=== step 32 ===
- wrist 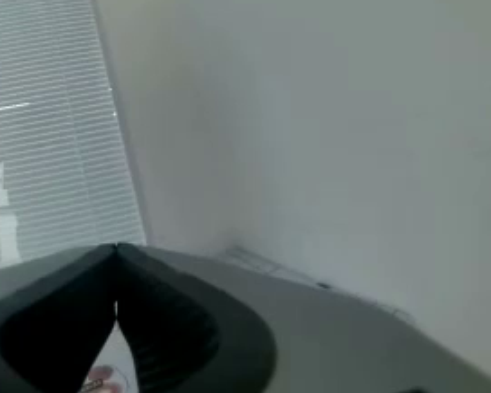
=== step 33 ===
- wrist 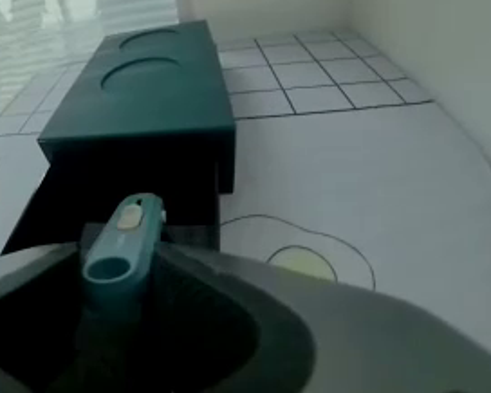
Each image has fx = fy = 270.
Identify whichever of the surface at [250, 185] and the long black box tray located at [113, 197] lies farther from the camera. the surface at [250, 185]
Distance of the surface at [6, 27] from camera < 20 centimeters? no
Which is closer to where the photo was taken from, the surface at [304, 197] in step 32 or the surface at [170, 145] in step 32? the surface at [304, 197] in step 32
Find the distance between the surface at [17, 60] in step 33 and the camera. 37.3 centimeters
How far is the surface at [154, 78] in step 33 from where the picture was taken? 21.7 centimeters
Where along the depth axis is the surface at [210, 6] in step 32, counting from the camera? 67.7 centimeters
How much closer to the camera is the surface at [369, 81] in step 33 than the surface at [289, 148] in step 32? 32.6 centimeters
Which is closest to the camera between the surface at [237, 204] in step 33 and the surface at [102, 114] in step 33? the surface at [102, 114] in step 33
